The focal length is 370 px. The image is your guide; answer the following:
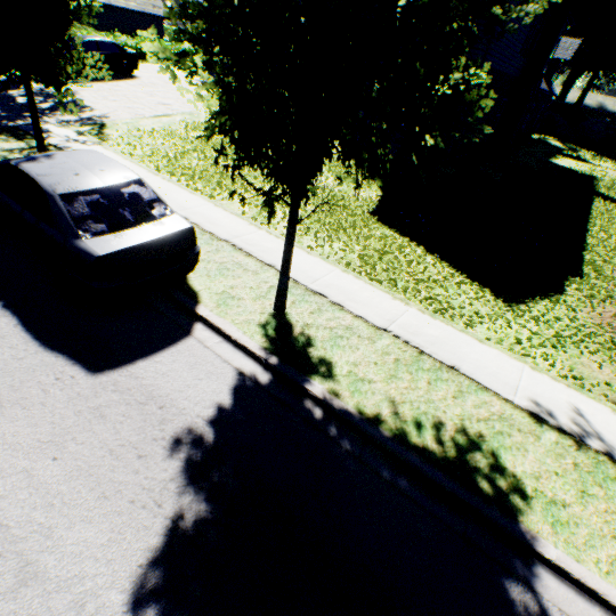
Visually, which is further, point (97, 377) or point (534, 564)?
point (97, 377)

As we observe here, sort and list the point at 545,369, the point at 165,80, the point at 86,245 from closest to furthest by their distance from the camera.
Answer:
the point at 86,245 → the point at 545,369 → the point at 165,80

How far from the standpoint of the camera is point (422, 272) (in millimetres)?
8696

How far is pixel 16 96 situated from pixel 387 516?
1999 cm

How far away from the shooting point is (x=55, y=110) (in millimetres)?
14333

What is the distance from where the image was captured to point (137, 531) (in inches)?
130

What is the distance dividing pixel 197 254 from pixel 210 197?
4.63 meters

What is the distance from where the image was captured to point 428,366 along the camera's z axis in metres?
5.84

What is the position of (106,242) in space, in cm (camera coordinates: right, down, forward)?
(-278, -90, 508)

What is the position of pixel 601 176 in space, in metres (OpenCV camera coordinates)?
(17.54, -7.83, 22.01)

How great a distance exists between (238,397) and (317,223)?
6477 mm

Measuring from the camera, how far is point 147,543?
3.23m

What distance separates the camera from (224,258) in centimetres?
744

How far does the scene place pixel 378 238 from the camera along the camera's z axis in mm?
9889

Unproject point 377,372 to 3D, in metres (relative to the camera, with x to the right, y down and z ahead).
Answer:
(1.04, 0.99, 5.50)

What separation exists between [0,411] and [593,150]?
4958 cm

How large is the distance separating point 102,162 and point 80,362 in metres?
3.36

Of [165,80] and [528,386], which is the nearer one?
[528,386]

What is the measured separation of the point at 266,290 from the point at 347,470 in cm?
361

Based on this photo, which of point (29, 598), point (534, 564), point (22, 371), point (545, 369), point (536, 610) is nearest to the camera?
point (29, 598)

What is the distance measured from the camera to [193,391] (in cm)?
471

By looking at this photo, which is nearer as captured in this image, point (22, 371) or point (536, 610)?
point (536, 610)

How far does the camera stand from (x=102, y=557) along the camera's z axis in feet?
10.1
